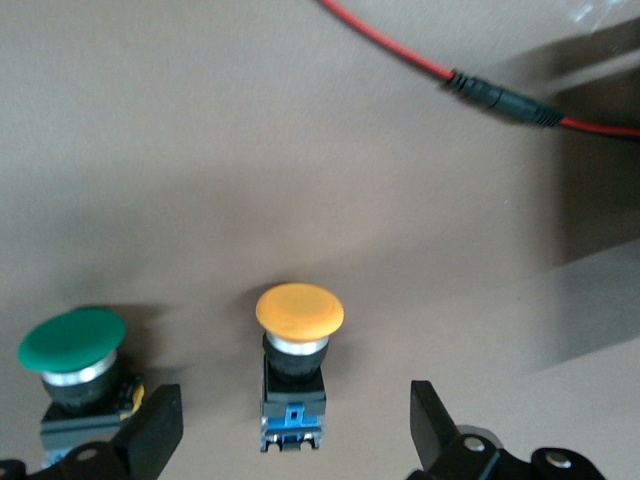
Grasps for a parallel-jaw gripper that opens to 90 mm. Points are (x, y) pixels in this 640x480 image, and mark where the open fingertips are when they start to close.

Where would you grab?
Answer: [[26, 374], [161, 359]]

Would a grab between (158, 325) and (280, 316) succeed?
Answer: No

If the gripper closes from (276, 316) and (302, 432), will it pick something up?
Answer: No

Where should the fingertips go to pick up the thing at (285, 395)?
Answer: [[240, 359], [338, 350]]

